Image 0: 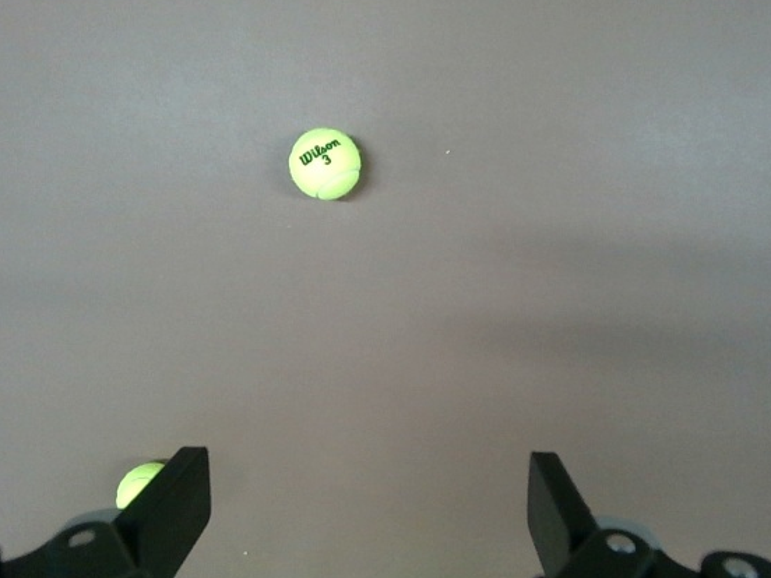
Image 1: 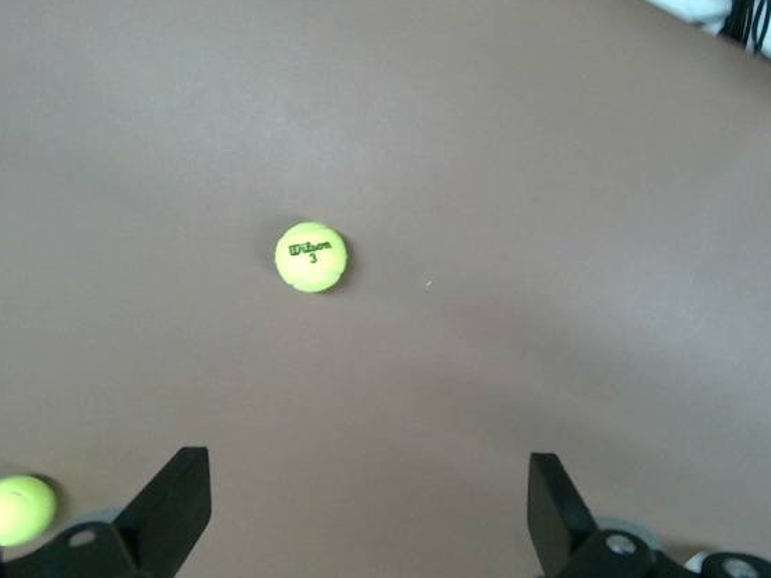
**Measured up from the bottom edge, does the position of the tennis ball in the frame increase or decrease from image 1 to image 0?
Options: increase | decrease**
increase

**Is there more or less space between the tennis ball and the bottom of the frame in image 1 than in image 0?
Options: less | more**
less

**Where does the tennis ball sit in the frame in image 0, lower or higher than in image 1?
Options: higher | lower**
higher

